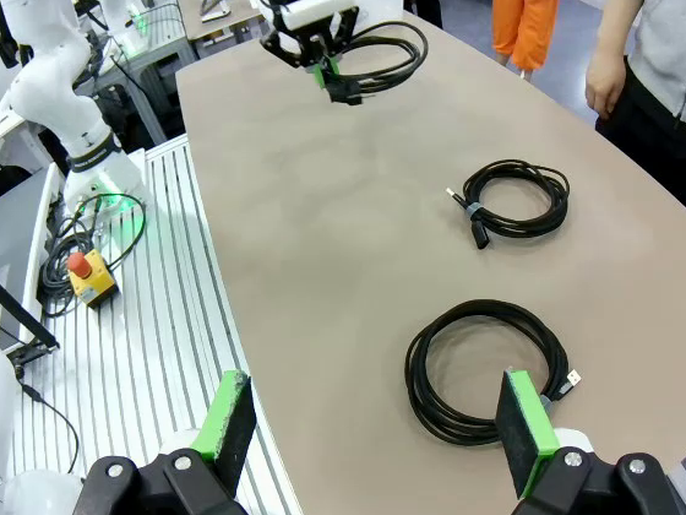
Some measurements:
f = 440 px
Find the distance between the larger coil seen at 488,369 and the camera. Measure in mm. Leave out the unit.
409

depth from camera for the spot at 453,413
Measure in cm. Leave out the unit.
36.8

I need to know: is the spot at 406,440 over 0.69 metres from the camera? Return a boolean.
false

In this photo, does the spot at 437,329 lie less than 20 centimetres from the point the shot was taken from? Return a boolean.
false

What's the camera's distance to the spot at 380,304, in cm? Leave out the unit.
48.0

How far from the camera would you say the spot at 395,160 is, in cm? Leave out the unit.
63.0

